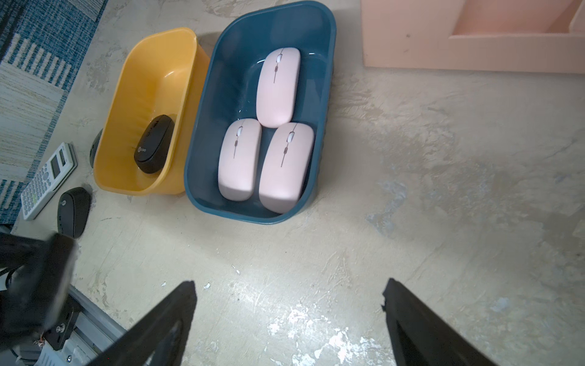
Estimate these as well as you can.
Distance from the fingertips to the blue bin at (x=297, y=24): 29.4cm.
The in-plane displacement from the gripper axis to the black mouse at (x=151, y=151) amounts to 23.1cm left and 2.3cm down.
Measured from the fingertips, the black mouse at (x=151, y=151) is 34.9cm away.
